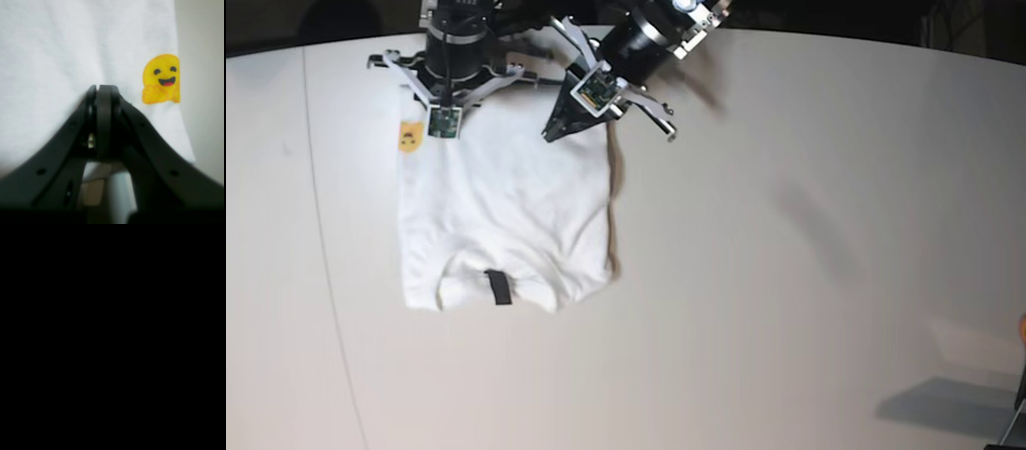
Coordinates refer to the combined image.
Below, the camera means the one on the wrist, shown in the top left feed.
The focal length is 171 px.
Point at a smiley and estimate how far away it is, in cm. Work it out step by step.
Pixel: (162, 78)
Edge pixels: (160, 55), (161, 102)
Size in pixels = sqrt((161 - 160)^2 + (102 - 55)^2) = 47 px
Actual size ≈ 3.8 cm
Distance from the camera = focal length * actual size / size in pixels = 171 * 3.8 / 47 = 13.8 cm
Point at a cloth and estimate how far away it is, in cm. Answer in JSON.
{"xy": [1, 62], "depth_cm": 11.4}
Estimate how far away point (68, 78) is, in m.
0.12
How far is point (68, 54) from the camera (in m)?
0.12
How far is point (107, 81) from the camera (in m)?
0.13
